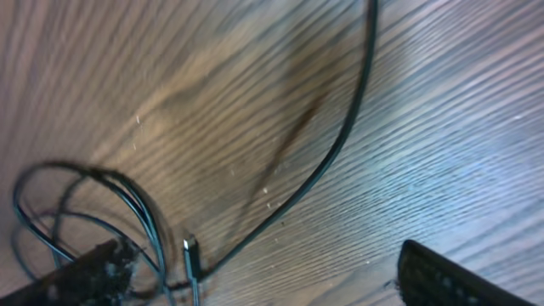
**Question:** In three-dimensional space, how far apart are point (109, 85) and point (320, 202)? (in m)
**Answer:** 0.143 m.

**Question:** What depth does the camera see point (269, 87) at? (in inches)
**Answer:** 5.7 in.

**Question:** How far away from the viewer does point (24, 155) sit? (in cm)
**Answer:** 19.9 cm.

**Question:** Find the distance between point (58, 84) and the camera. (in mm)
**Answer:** 169 mm.

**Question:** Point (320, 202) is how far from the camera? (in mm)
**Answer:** 165 mm.

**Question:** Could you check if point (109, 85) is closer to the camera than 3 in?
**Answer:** Nope.

